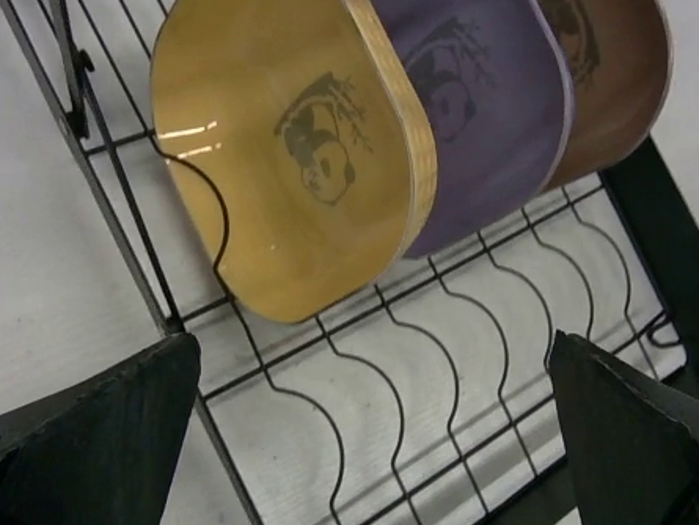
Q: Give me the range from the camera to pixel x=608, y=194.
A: About 40.4 cm.
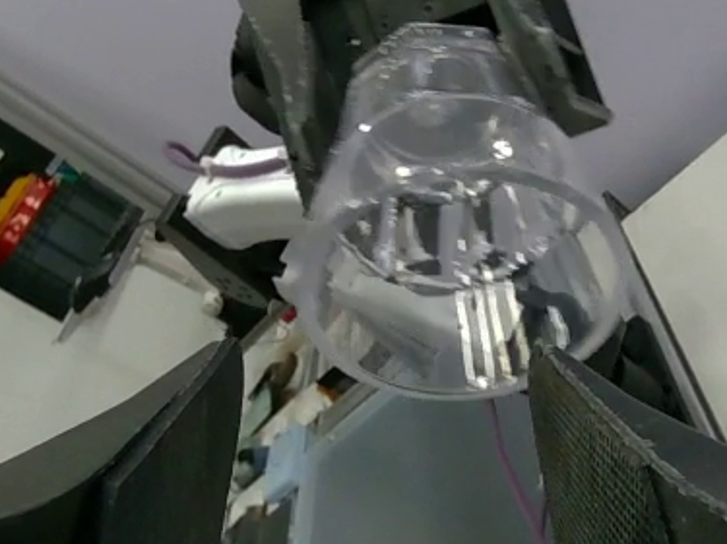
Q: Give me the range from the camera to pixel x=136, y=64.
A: About 74.6 cm.
